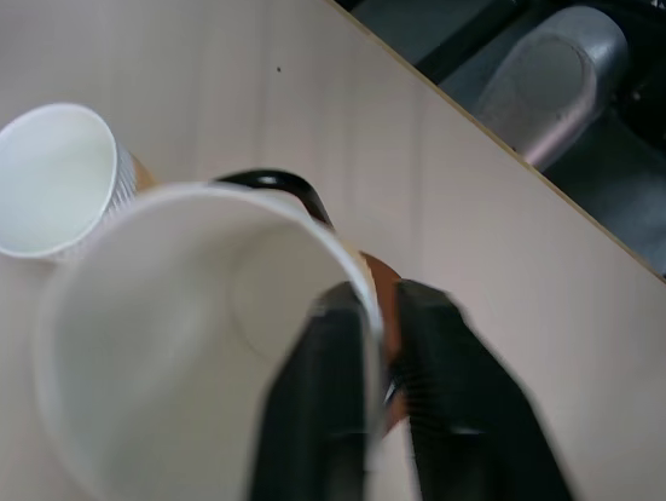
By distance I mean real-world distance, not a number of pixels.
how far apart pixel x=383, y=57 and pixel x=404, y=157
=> 66 millimeters
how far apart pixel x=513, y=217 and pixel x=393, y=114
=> 88 millimeters
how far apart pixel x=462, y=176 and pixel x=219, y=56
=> 167 millimeters
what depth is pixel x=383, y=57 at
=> 284 millimeters
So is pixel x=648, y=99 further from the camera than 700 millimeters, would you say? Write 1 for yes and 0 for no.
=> 0
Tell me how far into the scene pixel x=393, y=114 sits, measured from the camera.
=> 273 millimeters
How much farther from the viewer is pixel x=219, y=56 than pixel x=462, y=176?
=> 39 millimeters
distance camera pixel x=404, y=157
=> 266 millimeters
